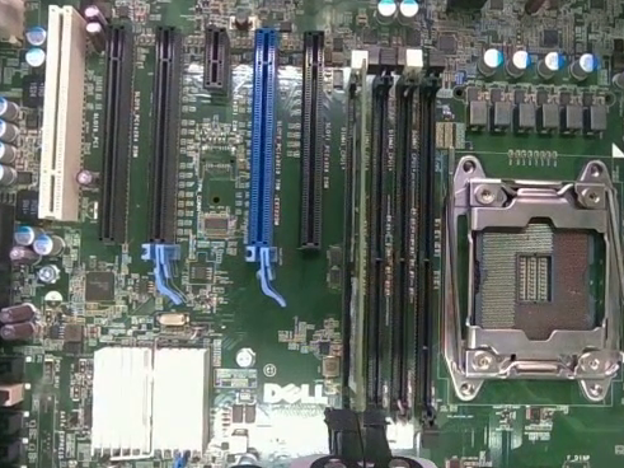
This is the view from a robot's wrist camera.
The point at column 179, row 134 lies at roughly 21.6 cm from the camera.
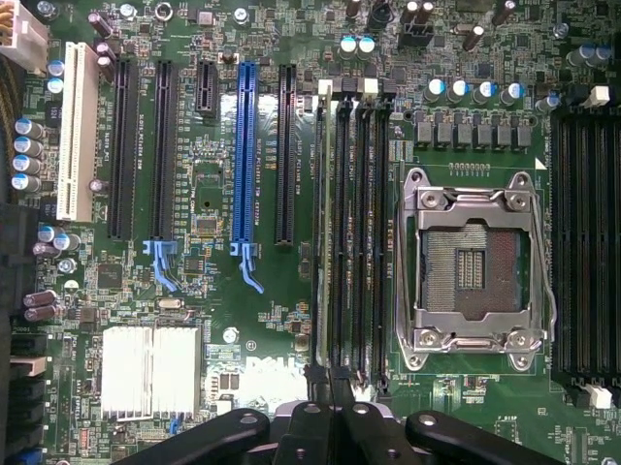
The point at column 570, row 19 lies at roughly 20.6 cm from the camera.
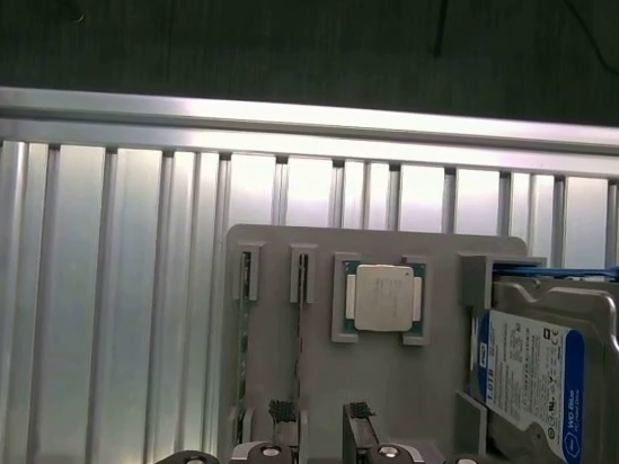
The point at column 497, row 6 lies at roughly 124.1 cm from the camera.
